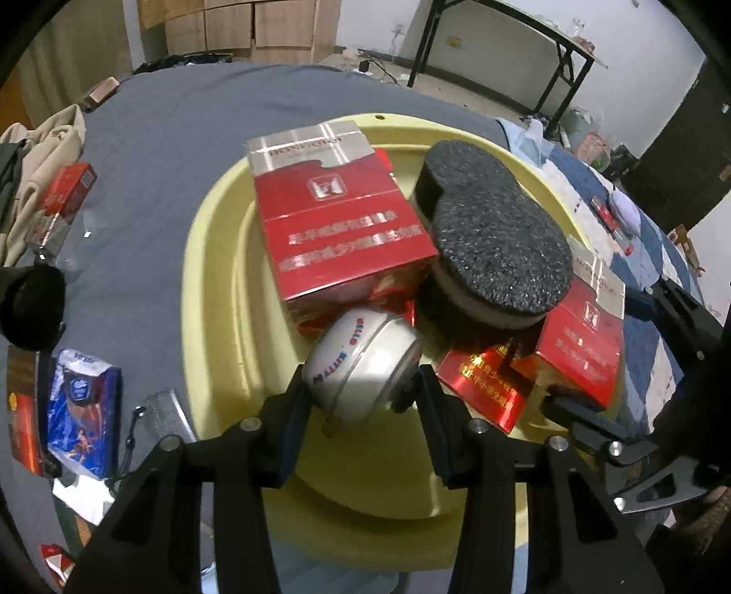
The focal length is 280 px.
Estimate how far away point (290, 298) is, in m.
0.084
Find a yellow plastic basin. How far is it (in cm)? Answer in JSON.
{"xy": [215, 283], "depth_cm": 12.0}
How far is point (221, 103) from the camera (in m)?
0.203
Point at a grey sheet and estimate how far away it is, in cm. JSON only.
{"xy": [183, 119], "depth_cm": 18.9}
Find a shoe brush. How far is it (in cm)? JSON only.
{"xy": [498, 233], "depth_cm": 10.7}
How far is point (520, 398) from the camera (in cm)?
12.3
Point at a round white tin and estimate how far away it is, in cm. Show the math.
Position in the image: (361, 366)
Edge pixels: (318, 406), (405, 319)
Apparent size = √((405 − 318)² + (406 − 319)²) = 123 px
True size ≈ 4.5 cm
Distance = focal length × true size ÷ apparent size = 280 × 4.5 ÷ 123 = 10.2 cm
